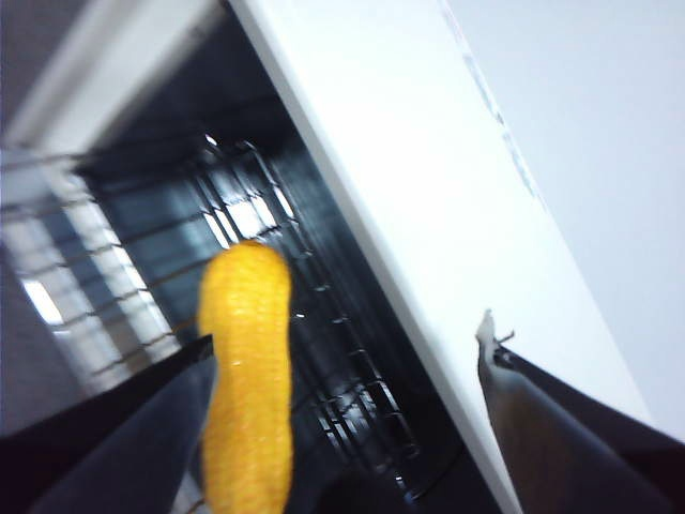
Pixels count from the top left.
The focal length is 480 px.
Quick check: how far is the corn at (249, 376) from the spot at pixel (380, 465), in mm? Tell me briefly.
199 millimeters or so.
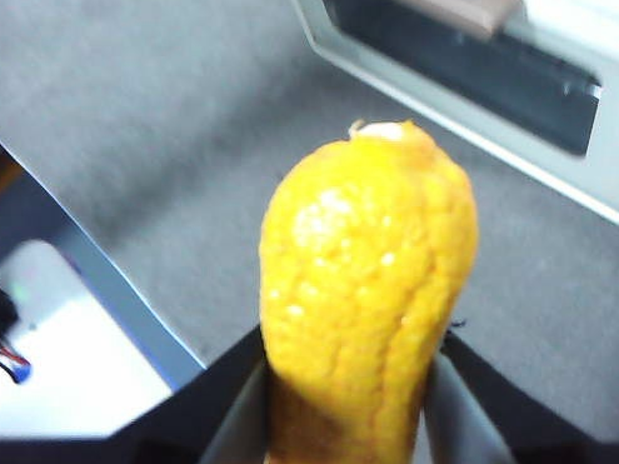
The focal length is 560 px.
Quick check: how far is the spot at pixel (75, 263) from the yellow corn at (367, 265), in mm? Tell me briefly.
487 millimeters or so.
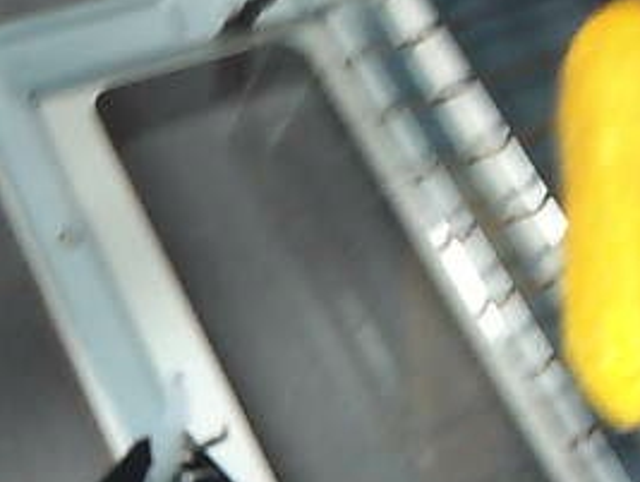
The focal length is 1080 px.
Quick check: how far is the corn at (636, 202) from the spot at pixel (363, 104), in mm? Tell me briefly.
122 millimeters or so.
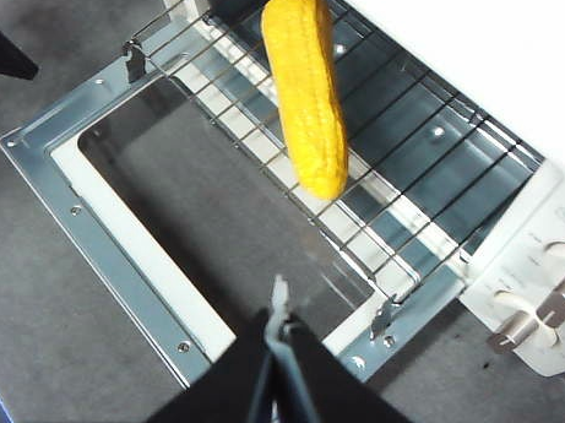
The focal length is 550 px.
Quick check: how far is the spot at pixel (190, 245) from the lowered door at (98, 231), in mm? Tell me briefly.
65 millimeters or so.
